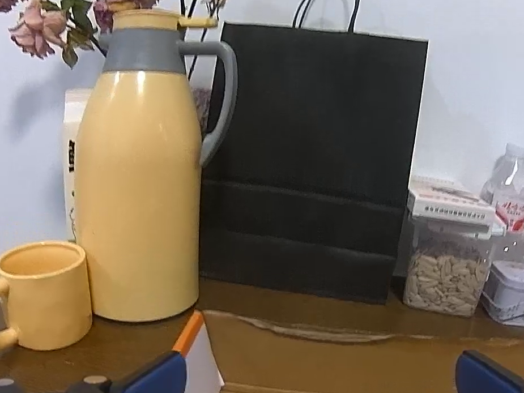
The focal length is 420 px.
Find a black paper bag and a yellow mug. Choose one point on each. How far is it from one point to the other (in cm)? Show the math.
Black paper bag: at (315, 167), depth ≈ 49.4 cm
Yellow mug: at (43, 294), depth ≈ 31.1 cm
Offset in the image plane ≈ 27.3 cm
Depth offset = 49.4 − 31.1 = 18.3 cm
Total distance = √(offset in the image plane² + depth offset²) = √(27.3² + 18.3²) = 32.9 cm
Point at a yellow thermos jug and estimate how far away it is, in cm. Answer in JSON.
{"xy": [139, 189], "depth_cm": 36.7}
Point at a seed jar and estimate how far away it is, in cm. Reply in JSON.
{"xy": [445, 269], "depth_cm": 50.0}
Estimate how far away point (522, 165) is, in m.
0.55
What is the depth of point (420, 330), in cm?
47.4
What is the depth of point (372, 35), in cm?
44.2
